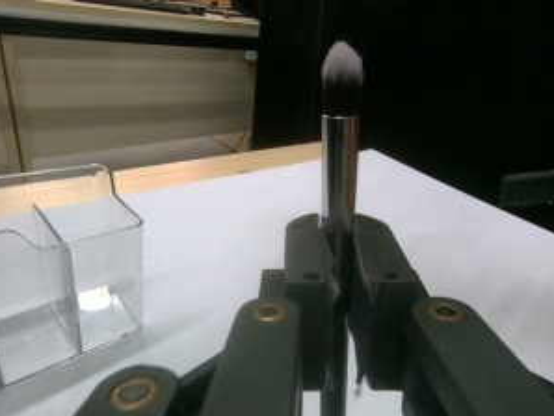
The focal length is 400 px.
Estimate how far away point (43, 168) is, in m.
1.407
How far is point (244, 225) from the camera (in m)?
0.423
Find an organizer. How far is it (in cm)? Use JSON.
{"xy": [28, 283], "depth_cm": 20.3}
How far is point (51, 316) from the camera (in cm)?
22.1
